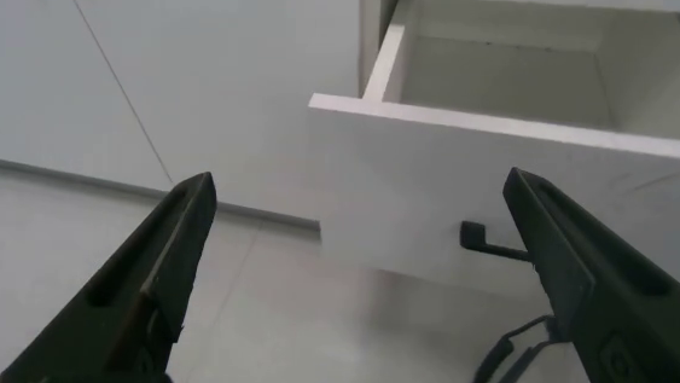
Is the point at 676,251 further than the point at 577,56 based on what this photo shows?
No

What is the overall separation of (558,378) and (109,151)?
0.824 m

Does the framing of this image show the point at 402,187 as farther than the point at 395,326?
No

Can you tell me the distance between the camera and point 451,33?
2.036ft

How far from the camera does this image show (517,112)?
1.690 feet

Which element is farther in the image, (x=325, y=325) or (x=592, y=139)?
(x=325, y=325)

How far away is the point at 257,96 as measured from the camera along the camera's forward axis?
0.508 meters

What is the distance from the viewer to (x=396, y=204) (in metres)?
0.344

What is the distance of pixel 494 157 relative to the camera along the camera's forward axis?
0.282 metres

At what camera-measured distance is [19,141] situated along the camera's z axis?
748mm

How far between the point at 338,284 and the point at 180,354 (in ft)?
0.950

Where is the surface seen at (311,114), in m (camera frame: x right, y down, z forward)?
(-0.022, -0.059, 0.300)

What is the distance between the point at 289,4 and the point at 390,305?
49.4cm

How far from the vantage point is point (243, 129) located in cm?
55.9

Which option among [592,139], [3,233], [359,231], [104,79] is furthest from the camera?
[3,233]

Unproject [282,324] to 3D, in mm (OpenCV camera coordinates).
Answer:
(-100, 226, 665)

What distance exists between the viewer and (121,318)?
7.4 centimetres

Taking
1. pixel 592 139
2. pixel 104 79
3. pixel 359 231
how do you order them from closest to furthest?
pixel 592 139
pixel 359 231
pixel 104 79

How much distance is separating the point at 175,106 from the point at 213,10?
17.6 centimetres

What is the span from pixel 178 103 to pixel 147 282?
529 millimetres

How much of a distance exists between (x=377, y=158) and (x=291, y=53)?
21.0cm

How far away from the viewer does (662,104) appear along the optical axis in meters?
0.417

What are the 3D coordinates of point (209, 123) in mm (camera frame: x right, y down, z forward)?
(-190, -99, 568)
